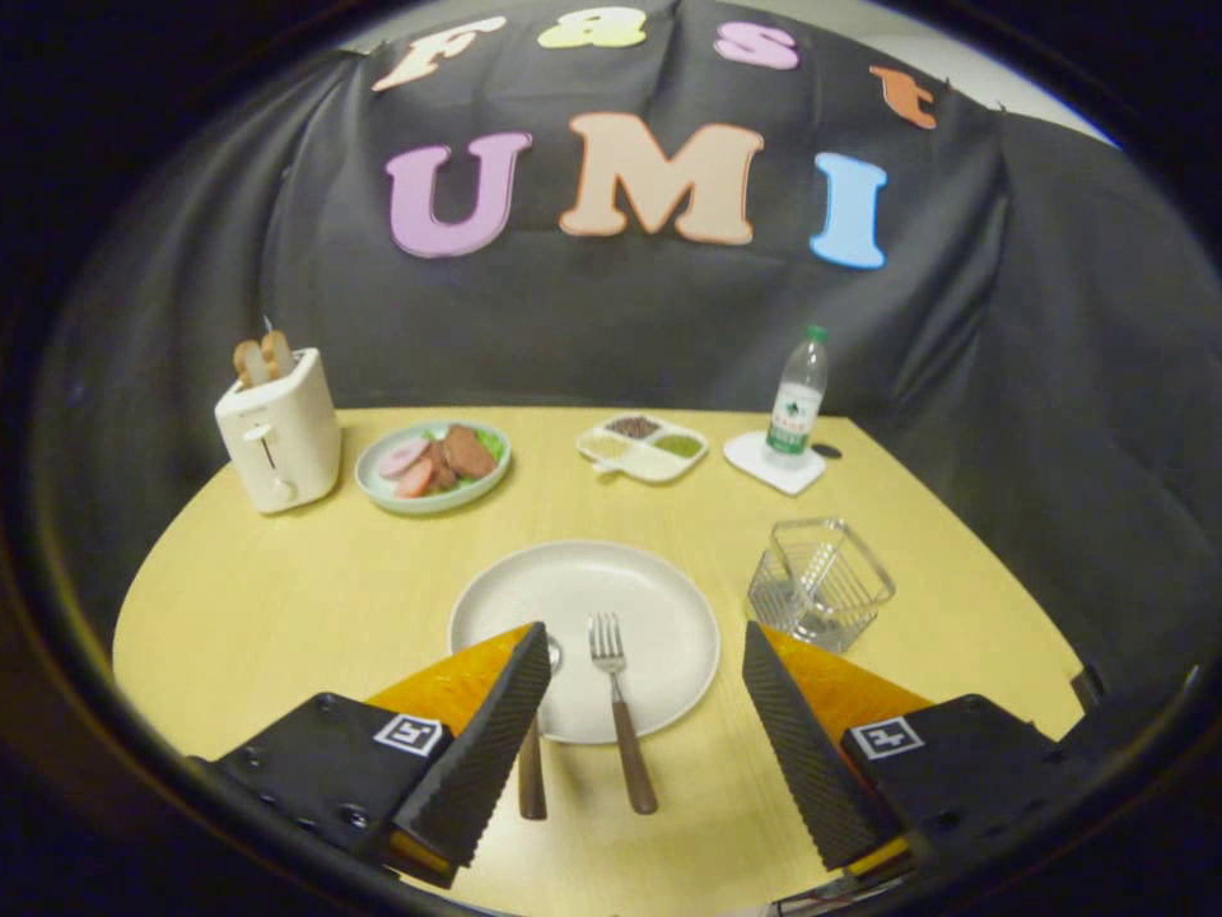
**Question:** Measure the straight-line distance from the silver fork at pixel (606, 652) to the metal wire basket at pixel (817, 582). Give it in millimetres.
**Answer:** 201 mm

